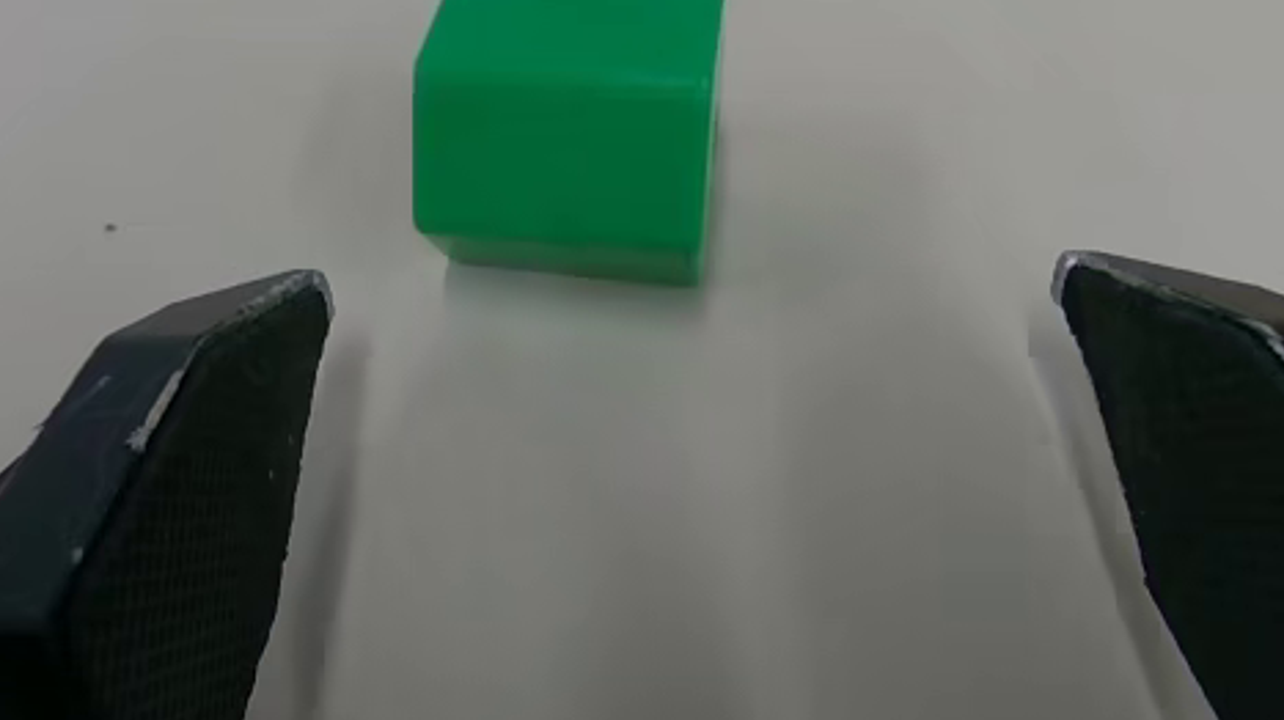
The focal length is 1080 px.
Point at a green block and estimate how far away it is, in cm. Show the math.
Location: (567, 89)
Edge pixels: (416, 116), (712, 135)
Apparent size = sqrt((712 - 416)^2 + (135 - 116)^2) = 297 px
Physical size ≈ 2.9 cm
Depth = focal length * physical size / apparent size = 1080 * 2.9 / 297 = 10.5 cm
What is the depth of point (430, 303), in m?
0.118
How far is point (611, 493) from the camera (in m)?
0.103
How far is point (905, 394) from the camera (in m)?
0.108
